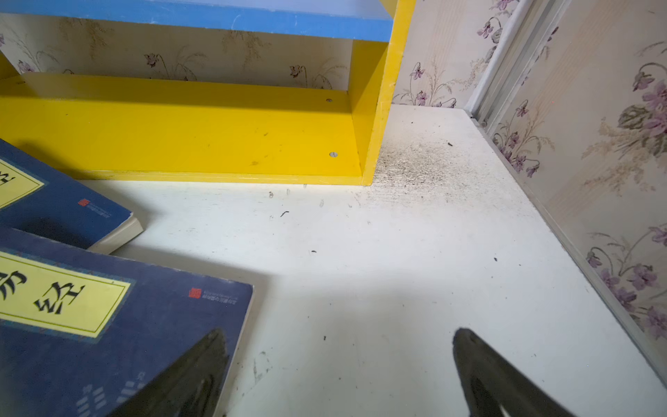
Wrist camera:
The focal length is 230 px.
[request] Suppose the navy blue book near x=61, y=220 moved straight down the image without any sideways drift. Would it end up in the right half of the frame?
(A) no
(B) yes
[reply] (A) no
[request] If the gripper moved sideways into the navy blue book near x=61, y=220, which side of the gripper, right or left, would lead into the contact, as the camera sees it?
(A) left
(B) right
[reply] (A) left
